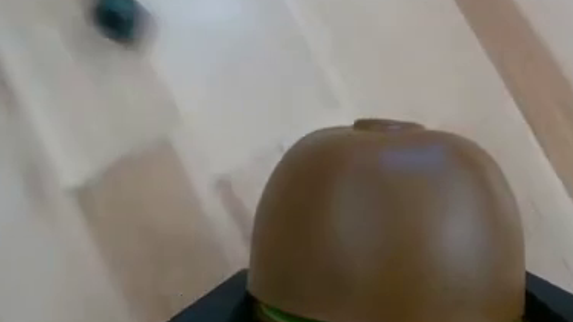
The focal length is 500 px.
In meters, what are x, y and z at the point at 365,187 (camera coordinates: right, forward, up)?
(0.013, 0.080, -0.004)

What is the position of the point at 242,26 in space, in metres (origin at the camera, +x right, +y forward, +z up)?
(-0.013, 0.160, 0.041)

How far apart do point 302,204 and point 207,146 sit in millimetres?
80

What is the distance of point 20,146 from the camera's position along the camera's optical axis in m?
0.173

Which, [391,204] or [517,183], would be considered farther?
[517,183]

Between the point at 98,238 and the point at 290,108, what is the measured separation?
0.074 m

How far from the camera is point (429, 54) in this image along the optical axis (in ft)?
0.481

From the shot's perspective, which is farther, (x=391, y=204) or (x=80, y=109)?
(x=80, y=109)

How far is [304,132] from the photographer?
0.501 ft

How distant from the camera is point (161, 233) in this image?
0.523 feet

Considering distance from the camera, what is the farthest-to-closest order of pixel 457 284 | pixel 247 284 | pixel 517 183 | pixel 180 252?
pixel 180 252, pixel 517 183, pixel 247 284, pixel 457 284

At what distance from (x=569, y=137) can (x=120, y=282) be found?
14.3 cm

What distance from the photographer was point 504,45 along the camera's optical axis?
0.142 m

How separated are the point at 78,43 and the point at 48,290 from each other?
81 mm

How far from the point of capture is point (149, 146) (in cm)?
16.3

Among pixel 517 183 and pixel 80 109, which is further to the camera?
pixel 80 109

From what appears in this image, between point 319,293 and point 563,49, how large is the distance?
0.109 meters

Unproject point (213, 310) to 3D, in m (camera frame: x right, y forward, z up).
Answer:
(-0.012, 0.083, -0.025)

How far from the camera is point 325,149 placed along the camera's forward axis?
0.088 metres

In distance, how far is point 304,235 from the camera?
0.270 feet

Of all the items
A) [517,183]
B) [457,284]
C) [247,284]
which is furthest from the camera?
[517,183]

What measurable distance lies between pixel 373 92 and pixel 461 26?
32 mm

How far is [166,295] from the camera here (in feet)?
0.516
